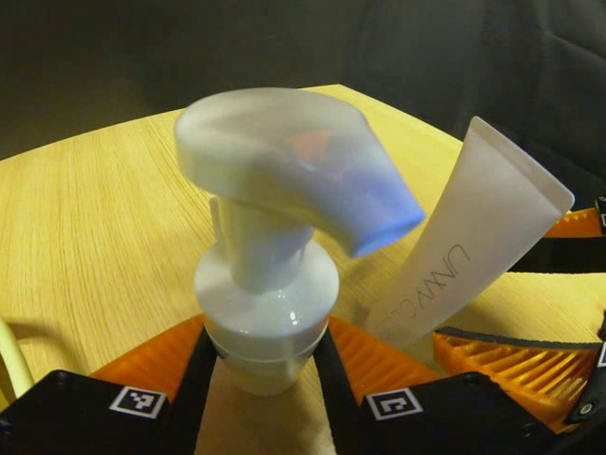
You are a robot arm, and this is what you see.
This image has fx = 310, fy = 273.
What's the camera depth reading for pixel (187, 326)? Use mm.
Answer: ~127 millimetres
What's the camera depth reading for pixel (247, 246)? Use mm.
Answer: ~73 millimetres
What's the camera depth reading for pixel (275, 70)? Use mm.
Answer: ~452 millimetres
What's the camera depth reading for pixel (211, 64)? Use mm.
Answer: ~408 millimetres
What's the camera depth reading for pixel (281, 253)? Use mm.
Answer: ~75 millimetres
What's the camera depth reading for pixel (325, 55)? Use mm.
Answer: ~446 millimetres
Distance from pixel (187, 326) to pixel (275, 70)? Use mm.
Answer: ~487 millimetres
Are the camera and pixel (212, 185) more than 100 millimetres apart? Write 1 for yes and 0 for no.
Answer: 0
